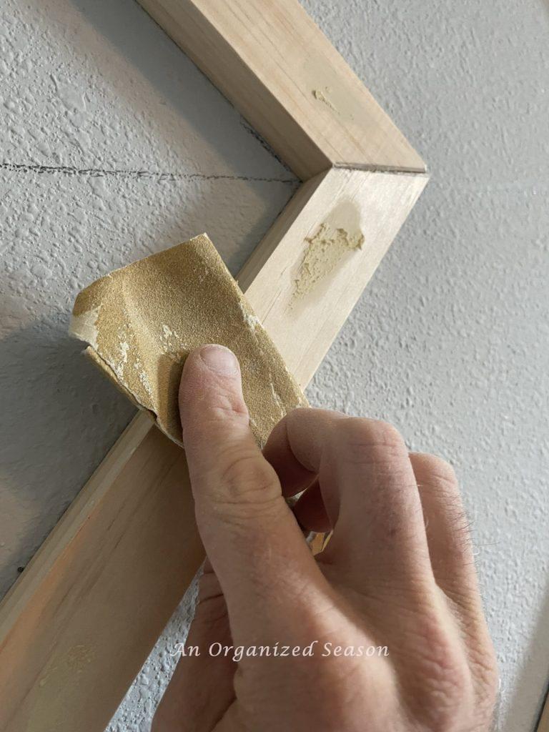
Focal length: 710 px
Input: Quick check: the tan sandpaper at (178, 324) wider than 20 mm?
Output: Yes
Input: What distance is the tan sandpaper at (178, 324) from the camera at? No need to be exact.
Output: The camera is 23 cm from the tan sandpaper at (178, 324).
